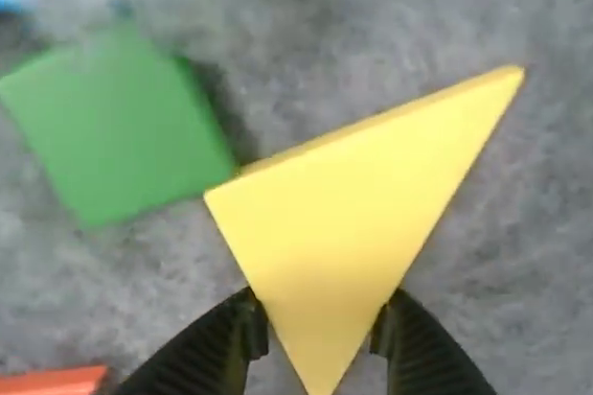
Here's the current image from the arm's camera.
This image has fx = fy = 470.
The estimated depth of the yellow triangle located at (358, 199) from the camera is 10.3 cm.
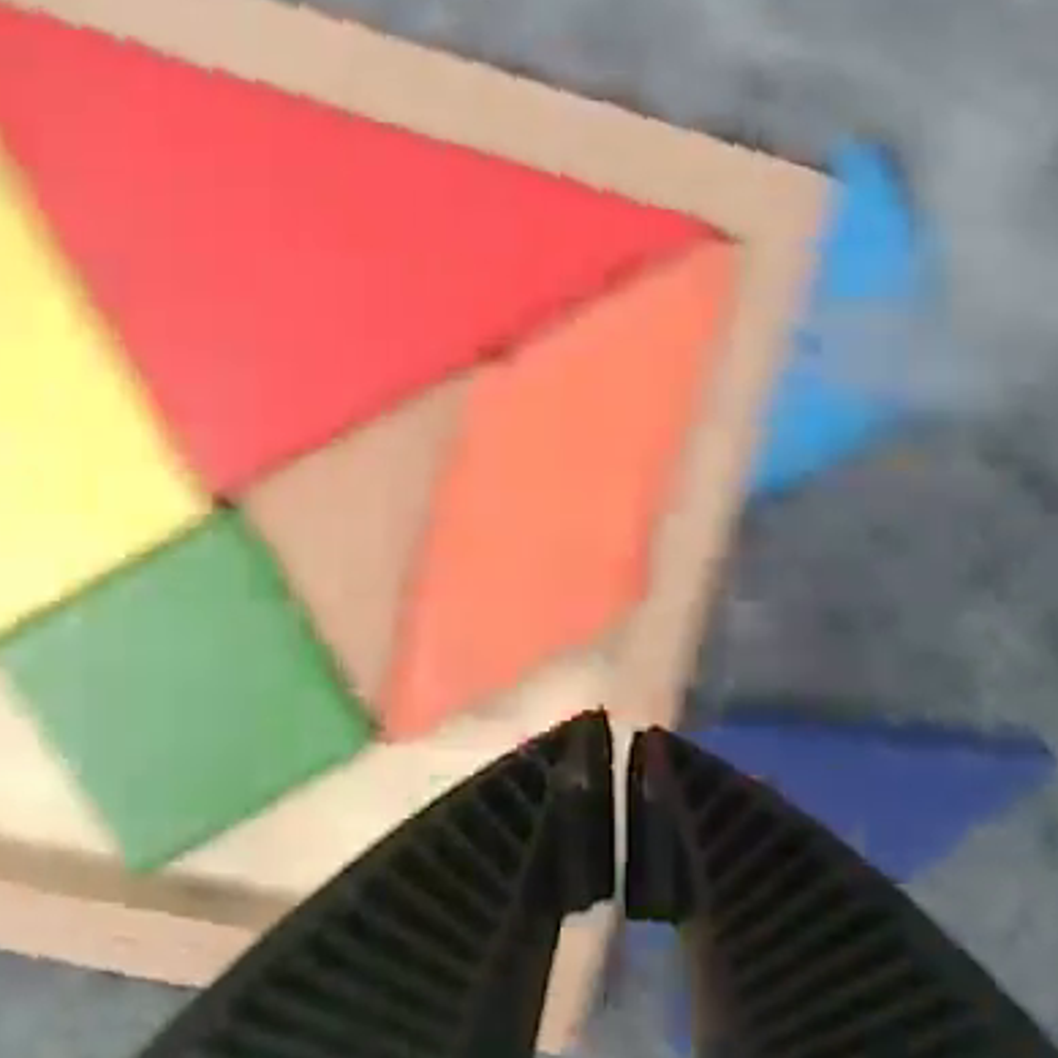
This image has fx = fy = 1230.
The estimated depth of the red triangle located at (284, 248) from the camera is 15.0 cm.
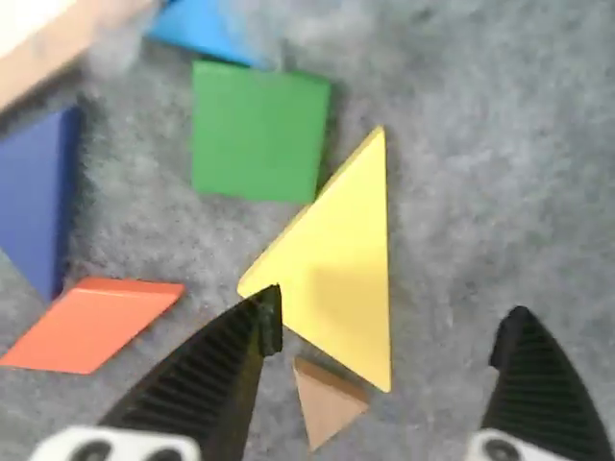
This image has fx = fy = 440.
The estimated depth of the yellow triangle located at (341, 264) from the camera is 14.0 cm.
